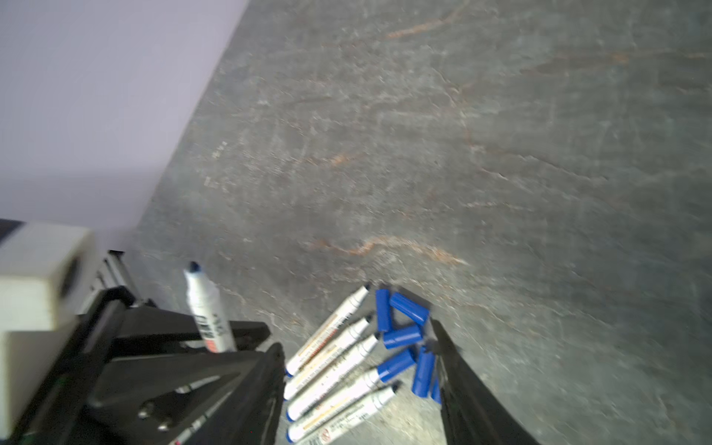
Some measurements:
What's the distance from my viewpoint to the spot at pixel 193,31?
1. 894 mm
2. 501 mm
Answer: 2. 501 mm
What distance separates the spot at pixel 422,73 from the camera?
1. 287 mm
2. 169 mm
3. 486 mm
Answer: 1. 287 mm
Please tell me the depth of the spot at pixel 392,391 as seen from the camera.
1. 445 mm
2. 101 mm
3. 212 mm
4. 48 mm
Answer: 3. 212 mm
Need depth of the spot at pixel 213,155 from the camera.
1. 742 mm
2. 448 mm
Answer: 2. 448 mm
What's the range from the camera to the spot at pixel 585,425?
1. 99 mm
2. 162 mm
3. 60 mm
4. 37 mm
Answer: 2. 162 mm
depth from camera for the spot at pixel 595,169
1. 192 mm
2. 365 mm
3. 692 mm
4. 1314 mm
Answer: 1. 192 mm
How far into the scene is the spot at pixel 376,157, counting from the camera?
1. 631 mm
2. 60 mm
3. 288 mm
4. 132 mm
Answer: 3. 288 mm
